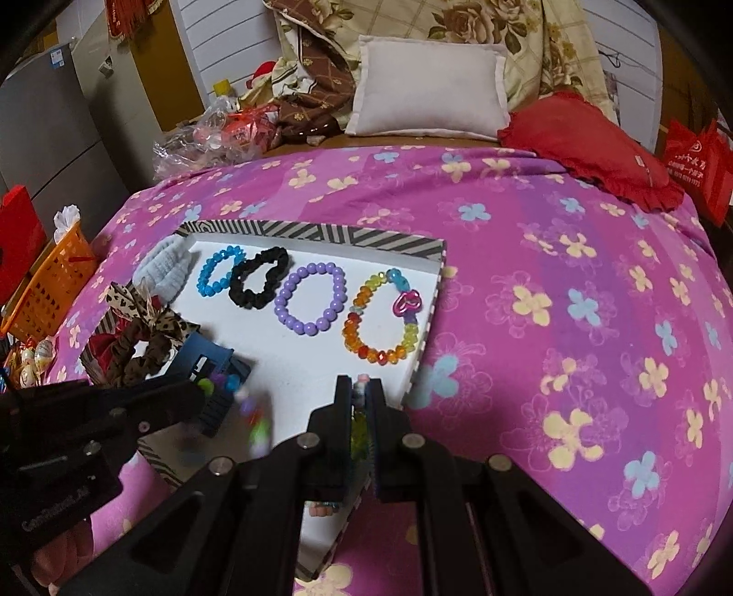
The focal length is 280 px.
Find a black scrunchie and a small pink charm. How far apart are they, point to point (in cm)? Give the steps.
Black scrunchie: pixel (245, 299), depth ~ 23.5 cm
Small pink charm: pixel (408, 300), depth ~ 20.3 cm
Difference across the image ~ 13.6 cm
Depth difference = 23.5 - 20.3 = 3.2 cm
Total distance = sqrt(difference across the image**2 + depth difference**2) = sqrt(13.6**2 + 3.2**2) = 14.0 cm
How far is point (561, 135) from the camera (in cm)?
32.6
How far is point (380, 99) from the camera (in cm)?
54.8
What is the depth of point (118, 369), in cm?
19.5
